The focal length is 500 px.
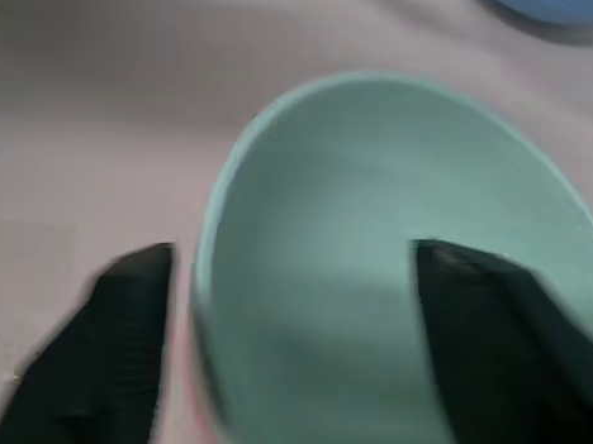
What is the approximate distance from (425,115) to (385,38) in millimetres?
130

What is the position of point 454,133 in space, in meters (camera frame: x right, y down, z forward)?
(0.050, -0.028, 0.163)

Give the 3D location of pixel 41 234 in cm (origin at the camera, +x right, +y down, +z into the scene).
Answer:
(-9.4, 0.5, 17.6)

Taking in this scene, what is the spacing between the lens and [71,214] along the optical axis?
18.2 cm

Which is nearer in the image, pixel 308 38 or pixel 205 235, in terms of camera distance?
pixel 205 235

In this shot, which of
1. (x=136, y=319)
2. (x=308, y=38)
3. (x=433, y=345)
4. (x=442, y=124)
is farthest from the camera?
(x=308, y=38)

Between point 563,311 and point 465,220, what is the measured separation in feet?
0.34

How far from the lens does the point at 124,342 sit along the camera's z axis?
0.220ft

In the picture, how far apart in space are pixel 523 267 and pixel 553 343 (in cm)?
1.6

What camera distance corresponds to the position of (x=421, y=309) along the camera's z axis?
0.10 metres

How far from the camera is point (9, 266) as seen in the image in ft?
0.55

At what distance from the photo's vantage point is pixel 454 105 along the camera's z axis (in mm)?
157

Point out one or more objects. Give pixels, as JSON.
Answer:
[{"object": "green bowl", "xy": [397, 280]}, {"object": "pink bowl", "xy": [195, 399]}]

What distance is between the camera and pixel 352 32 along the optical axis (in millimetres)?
265

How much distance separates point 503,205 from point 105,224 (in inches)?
5.54

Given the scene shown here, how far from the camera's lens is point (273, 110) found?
0.12 m

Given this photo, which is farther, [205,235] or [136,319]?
[205,235]

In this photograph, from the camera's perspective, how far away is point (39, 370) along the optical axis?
6.4 cm
